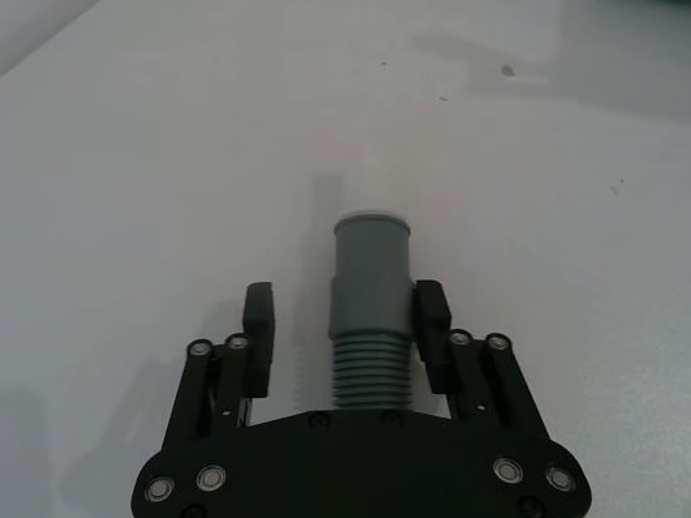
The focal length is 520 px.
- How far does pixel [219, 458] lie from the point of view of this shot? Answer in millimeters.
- 100 mm.
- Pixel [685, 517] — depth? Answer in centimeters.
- 15.2 cm.
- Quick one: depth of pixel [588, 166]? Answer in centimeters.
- 20.2 cm.
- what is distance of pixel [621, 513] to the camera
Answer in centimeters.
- 14.9 cm.
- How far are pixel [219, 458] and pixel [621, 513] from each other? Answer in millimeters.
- 119 mm.
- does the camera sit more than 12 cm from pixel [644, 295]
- Yep.
